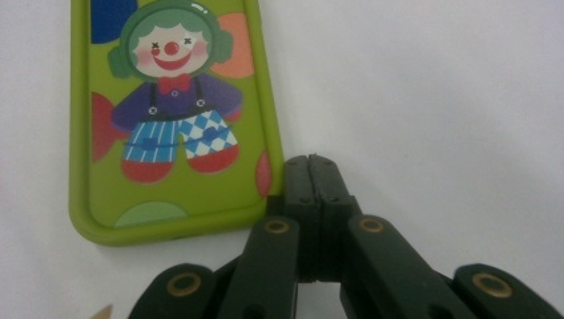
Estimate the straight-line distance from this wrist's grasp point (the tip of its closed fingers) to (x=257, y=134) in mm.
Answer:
24

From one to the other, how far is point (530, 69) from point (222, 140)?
0.465ft

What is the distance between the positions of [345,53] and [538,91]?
0.287 ft

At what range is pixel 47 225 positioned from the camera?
0.113 m

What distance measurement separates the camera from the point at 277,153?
0.333 feet

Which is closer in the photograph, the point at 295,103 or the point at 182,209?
the point at 182,209

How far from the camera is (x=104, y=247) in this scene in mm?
110

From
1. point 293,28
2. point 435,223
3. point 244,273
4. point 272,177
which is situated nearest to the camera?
point 244,273

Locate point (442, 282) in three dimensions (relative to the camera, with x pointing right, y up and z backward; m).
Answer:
(0.029, -0.023, -0.052)

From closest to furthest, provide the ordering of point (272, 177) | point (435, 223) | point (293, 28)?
point (272, 177)
point (435, 223)
point (293, 28)

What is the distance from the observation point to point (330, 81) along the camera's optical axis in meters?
0.130

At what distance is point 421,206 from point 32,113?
16.9 cm

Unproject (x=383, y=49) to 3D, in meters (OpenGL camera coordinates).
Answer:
(0.048, 0.051, -0.134)

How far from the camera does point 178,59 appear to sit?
0.115 m

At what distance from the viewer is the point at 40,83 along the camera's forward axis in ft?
0.415

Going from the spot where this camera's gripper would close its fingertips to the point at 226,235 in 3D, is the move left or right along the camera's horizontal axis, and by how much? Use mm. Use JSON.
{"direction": "left", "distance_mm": 27}

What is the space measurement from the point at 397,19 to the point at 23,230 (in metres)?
0.185

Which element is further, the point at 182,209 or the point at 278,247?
the point at 182,209

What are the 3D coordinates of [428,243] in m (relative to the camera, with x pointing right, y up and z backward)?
(0.058, -0.034, -0.114)

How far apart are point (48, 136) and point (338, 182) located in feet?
0.402

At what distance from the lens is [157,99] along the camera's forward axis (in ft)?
0.365

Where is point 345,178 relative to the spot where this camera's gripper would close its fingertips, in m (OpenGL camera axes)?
(0.018, -0.002, -0.007)

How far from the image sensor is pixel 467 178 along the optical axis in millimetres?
118

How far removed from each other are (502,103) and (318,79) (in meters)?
0.082

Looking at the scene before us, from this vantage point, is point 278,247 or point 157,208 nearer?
point 278,247

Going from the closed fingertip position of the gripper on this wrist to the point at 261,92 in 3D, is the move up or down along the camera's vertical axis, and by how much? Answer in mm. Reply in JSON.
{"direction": "up", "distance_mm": 32}

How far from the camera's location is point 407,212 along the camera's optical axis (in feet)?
0.384
